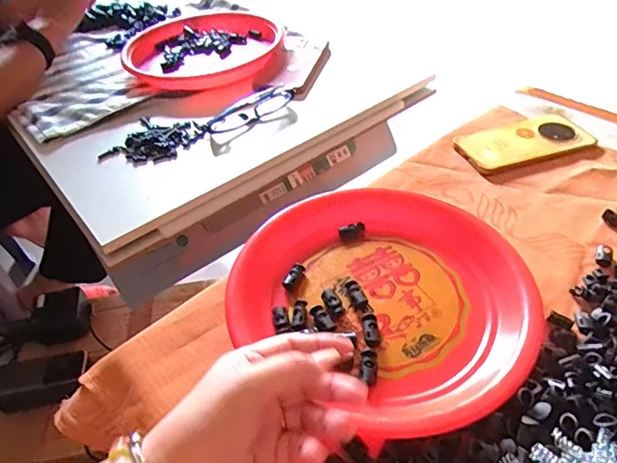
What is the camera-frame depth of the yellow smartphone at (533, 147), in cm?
59.1
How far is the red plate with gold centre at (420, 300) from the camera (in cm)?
42.3
